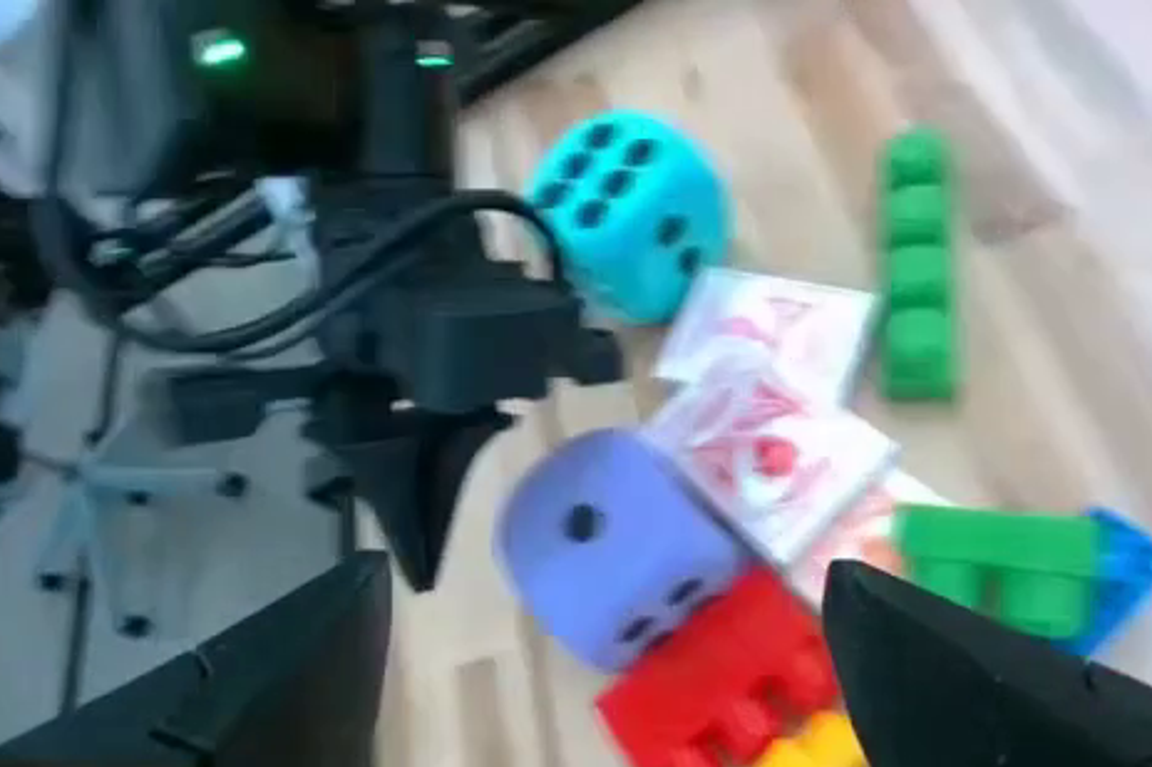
Given the green brick at [922, 338] and the purple die at [619, 554], the object that is smaller in reality is the green brick.
The side of the image the lime eight-stud brick at [917, 170] must move toward to reach the purple die at [619, 554] is the left.
The purple die at [619, 554], compared to the green brick at [922, 338], appears on the left side in the image.
Taking the teal die at [624, 187] as reference, the lime eight-stud brick at [917, 170] appears on the right side in the photo.
The lime eight-stud brick at [917, 170] is the target; the vertical direction the purple die at [619, 554] needs to travel in the image is up.
In image terms, the vertical direction the green brick at [922, 338] must move to reach the lime eight-stud brick at [917, 170] is up.
the on-screen vertical direction for getting the green brick at [922, 338] to the teal die at [624, 187] is up
